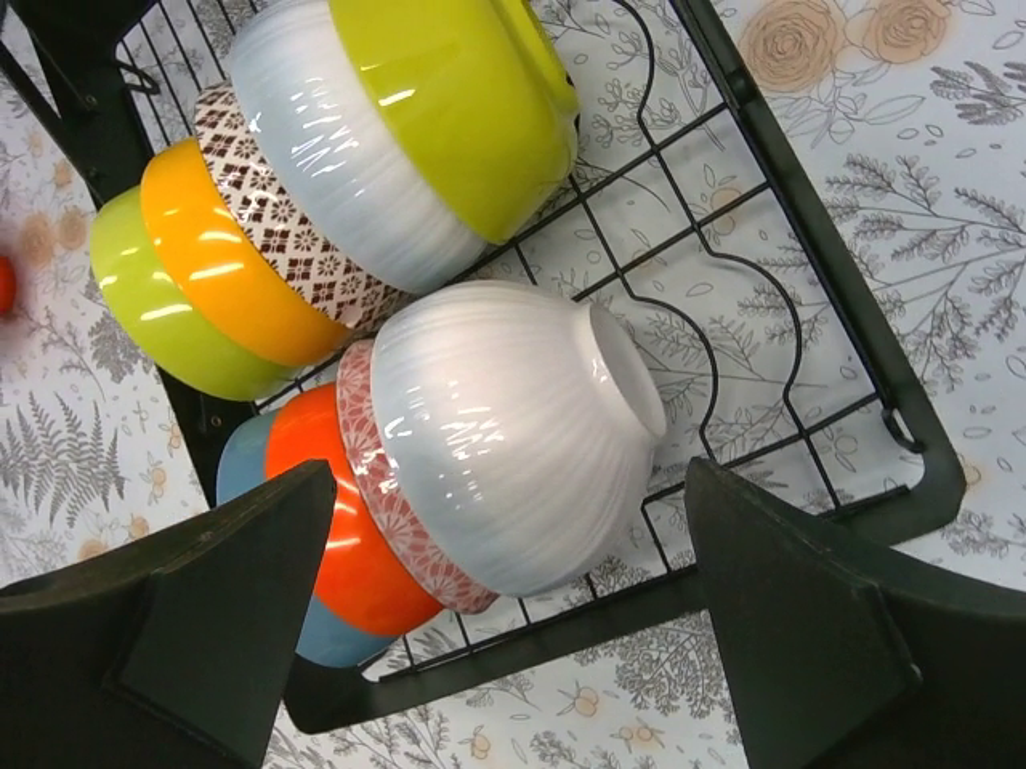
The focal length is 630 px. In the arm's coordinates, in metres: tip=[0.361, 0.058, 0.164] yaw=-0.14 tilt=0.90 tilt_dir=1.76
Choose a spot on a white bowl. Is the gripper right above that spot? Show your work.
White bowl: pixel (521, 420)
Where the gripper would land: (560, 452)
Gap right in the image: about -0.010 m
Gap up in the image: about 0.010 m
Image right, in the arm's axes = (cos(yaw), sin(yaw)) = (cos(-0.14), sin(-0.14)) = (0.990, -0.140)
Image up, in the arm's axes = (-sin(yaw), cos(yaw)) = (0.140, 0.990)
Move = gap right * image right + gap up * image up = -0.010 * (0.990, -0.140) + 0.010 * (0.140, 0.990) = (-0.009, 0.011) m
Goal = tip + move = (0.361, 0.058) + (-0.009, 0.011) = (0.352, 0.069) m
Length of the move = sqrt((-0.009)^2 + 0.011^2) = 0.014 m
Lined up (within 0.02 m)? 0.014 < 0.02, so yes
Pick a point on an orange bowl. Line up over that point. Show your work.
Orange bowl: pixel (204, 249)
Where the gripper would land: (560, 452)
Gap right in the image: about -0.136 m
Gap up in the image: about 0.070 m
Image right, in the arm's axes = (cos(yaw), sin(yaw)) = (cos(-0.14), sin(-0.14)) = (0.990, -0.140)
Image up, in the arm's axes = (-sin(yaw), cos(yaw)) = (0.140, 0.990)
Move = gap right * image right + gap up * image up = -0.136 * (0.990, -0.140) + 0.070 * (0.140, 0.990) = (-0.125, 0.088) m
Goal = tip + move = (0.361, 0.058) + (-0.125, 0.088) = (0.236, 0.146) m
Length of the move = sqrt((-0.125)^2 + 0.088^2) = 0.153 m
Lined up already (within 0.02 m)? 0.153 >= 0.02, so no
